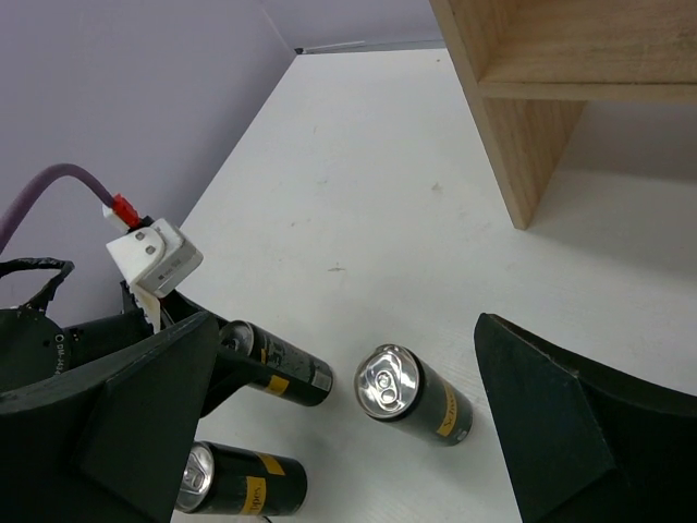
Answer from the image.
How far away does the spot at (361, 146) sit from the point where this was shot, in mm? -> 676 mm
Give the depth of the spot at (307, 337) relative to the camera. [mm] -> 549 mm
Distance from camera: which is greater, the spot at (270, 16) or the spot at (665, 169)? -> the spot at (270, 16)
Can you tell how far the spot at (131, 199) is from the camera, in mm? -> 801 mm
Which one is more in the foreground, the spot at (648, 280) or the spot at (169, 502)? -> the spot at (169, 502)
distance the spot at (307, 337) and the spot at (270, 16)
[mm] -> 722 mm
